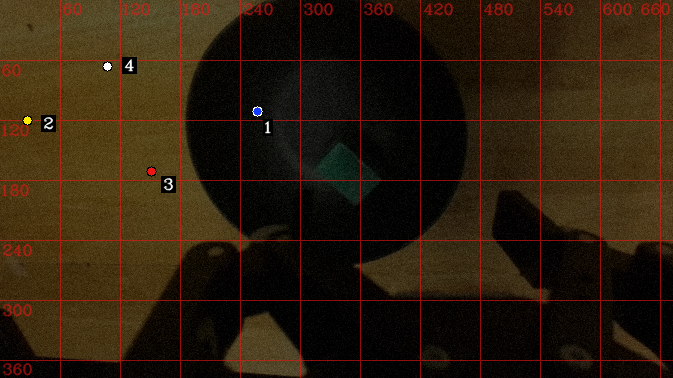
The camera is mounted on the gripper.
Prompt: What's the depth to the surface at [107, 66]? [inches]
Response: 11.8 inches

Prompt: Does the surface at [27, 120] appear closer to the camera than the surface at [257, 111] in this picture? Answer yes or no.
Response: no

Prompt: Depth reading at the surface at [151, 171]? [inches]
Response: 13.1 inches

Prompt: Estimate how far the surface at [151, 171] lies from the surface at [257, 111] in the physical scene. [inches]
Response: 4.8 inches

